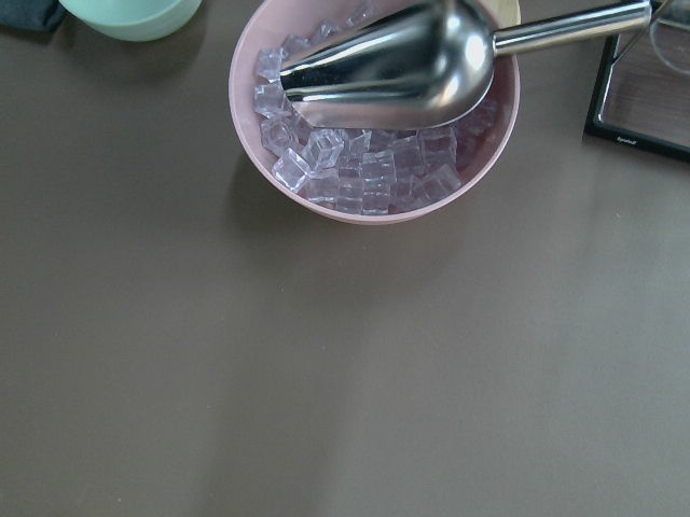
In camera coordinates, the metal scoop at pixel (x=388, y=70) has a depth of 30.1 centimeters.
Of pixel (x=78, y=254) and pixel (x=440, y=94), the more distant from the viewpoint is pixel (x=78, y=254).
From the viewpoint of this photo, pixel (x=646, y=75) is 42.1 centimeters away.
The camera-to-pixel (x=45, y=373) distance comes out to 39.9 centimeters.
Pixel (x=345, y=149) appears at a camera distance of 38.4 centimeters.
